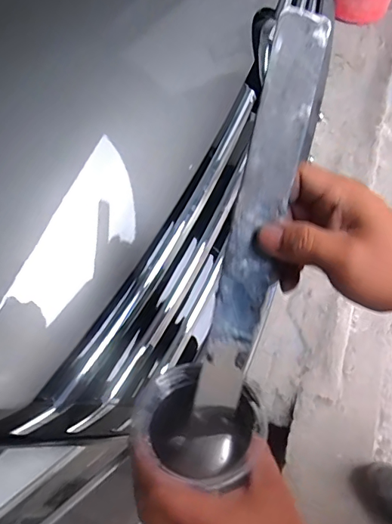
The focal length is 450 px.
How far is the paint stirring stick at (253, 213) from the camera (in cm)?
28.8
